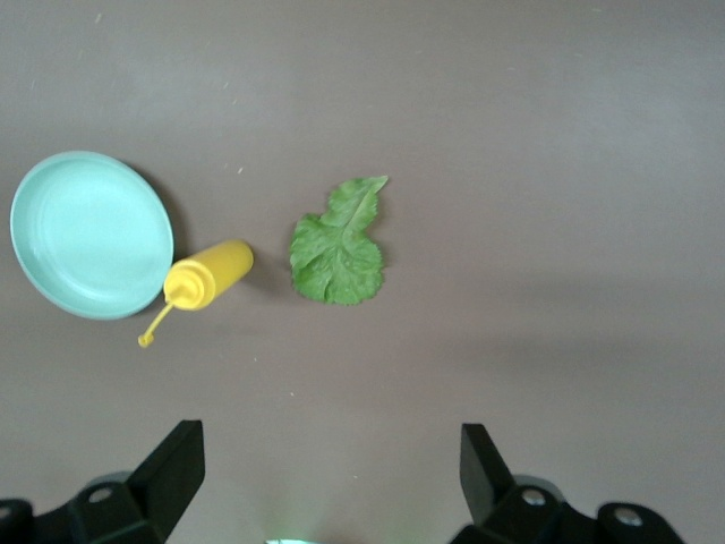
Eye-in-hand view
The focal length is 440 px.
Turned a quarter turn clockwise, would the green lettuce leaf sit above the yellow squeeze bottle seen at (205,274) in the picture?
Answer:
No
Counting sideways only, which of the green lettuce leaf or the yellow squeeze bottle seen at (205,274) sits farther from the right side of the frame?
Answer:
The yellow squeeze bottle
